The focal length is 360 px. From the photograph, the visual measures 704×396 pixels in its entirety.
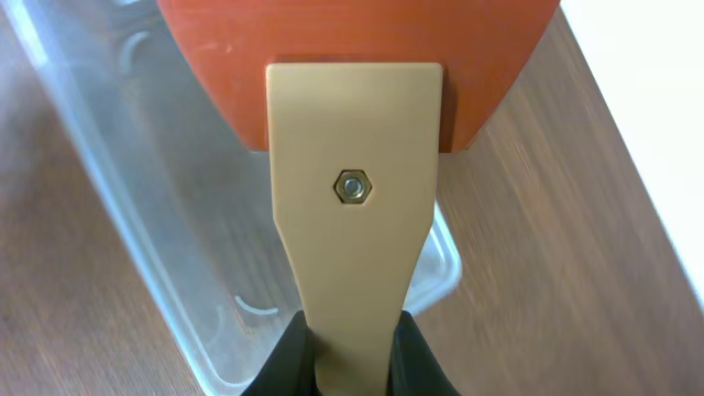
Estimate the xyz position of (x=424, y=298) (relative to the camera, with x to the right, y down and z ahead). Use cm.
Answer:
(7.3, 9.9, 34.4)

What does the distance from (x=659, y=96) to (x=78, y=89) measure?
1.754 ft

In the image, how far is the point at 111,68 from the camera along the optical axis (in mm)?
313

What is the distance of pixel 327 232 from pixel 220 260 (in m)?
0.27

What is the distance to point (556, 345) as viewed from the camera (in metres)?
0.36

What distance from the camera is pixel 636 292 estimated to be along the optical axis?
0.38m

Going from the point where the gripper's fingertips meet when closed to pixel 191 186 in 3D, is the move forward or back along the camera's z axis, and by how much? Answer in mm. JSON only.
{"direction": "forward", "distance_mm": 222}

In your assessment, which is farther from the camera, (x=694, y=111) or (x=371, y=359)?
(x=694, y=111)

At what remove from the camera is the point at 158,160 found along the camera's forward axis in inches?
12.37

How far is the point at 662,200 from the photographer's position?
0.38 metres

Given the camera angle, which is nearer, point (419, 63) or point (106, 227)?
point (419, 63)

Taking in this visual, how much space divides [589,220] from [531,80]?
0.16 meters

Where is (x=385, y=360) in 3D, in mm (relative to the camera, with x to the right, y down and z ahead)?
(9, 39, 84)

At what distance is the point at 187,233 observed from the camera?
314 millimetres

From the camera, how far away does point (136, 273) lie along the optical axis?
305 mm

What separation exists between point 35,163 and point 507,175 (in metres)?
0.43

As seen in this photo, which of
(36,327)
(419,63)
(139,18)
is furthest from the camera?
(139,18)

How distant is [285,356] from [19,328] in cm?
34.7

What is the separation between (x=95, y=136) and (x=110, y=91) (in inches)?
1.66

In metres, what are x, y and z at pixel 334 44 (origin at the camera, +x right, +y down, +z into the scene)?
(-0.003, -0.030, 0.070)

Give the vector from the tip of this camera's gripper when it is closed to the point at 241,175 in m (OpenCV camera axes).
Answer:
(-0.097, -0.054, 0.230)

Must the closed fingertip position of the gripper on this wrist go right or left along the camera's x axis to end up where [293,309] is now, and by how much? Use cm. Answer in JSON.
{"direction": "left", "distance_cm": 5.0}

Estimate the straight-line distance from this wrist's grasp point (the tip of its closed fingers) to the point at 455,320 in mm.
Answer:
288

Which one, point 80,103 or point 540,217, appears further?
point 540,217

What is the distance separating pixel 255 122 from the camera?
0.248 feet

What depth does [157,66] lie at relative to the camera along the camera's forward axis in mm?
320

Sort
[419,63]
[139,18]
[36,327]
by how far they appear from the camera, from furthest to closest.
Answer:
[139,18] → [36,327] → [419,63]
